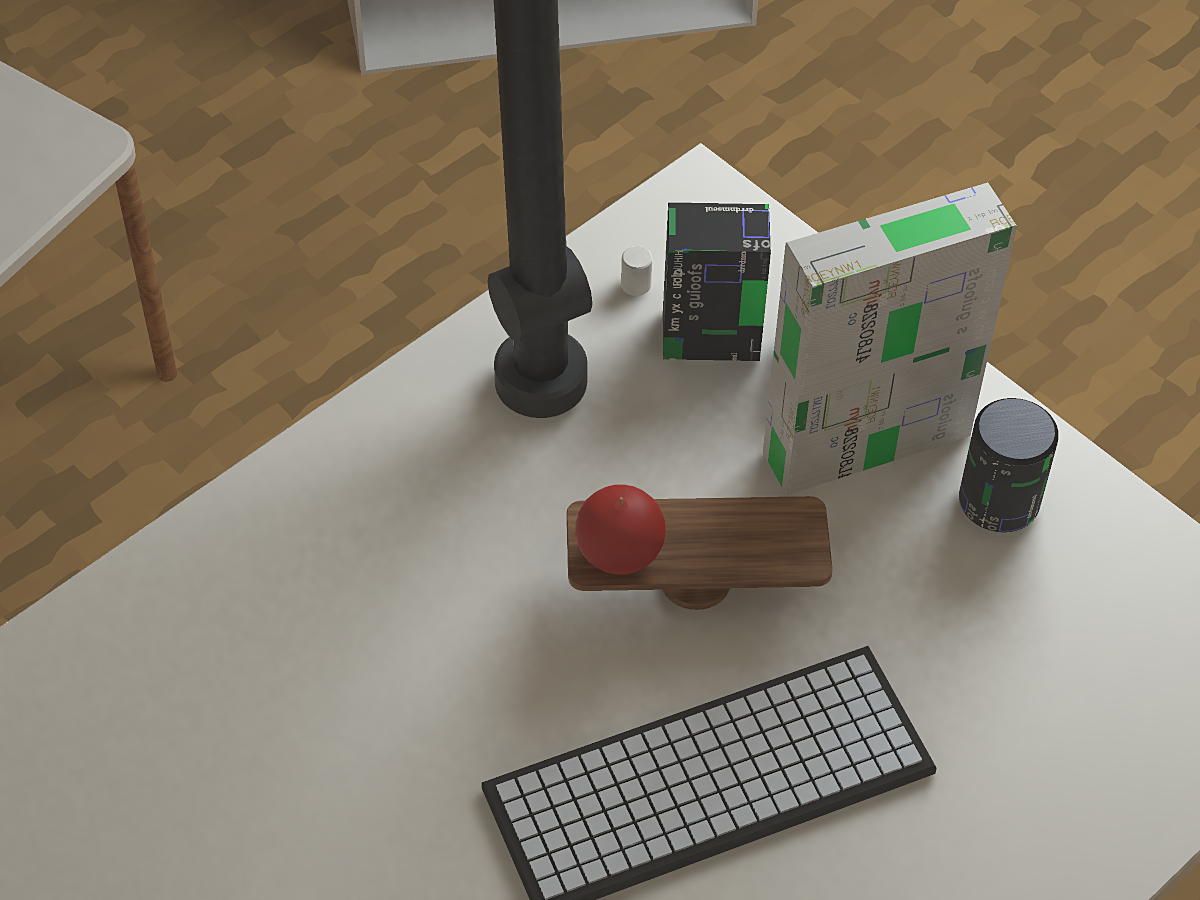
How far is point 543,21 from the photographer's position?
6.272 feet

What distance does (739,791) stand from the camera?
201.5cm

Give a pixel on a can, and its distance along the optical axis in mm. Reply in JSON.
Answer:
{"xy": [1008, 464], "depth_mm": 2109}

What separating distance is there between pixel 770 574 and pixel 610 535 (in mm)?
152

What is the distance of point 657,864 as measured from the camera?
197.7 cm

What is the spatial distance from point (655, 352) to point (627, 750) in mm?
443

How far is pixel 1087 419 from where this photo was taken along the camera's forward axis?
338.0cm

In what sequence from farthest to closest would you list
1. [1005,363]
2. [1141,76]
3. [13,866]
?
1. [1141,76]
2. [1005,363]
3. [13,866]

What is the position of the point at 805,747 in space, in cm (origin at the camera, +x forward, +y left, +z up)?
(204.0, -17.2, -24.9)

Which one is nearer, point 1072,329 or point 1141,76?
point 1072,329

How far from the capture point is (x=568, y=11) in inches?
151.30

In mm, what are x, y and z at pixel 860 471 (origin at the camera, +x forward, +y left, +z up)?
(2232, -239, -20)

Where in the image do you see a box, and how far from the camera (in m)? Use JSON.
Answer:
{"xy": [884, 336], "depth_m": 2.076}

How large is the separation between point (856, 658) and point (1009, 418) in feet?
0.827

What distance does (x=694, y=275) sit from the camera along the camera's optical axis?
2.210m

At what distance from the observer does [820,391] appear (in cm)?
210.4

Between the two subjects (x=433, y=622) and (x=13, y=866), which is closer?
(x=13, y=866)

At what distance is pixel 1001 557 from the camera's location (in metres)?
2.178

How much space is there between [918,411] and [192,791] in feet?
2.367
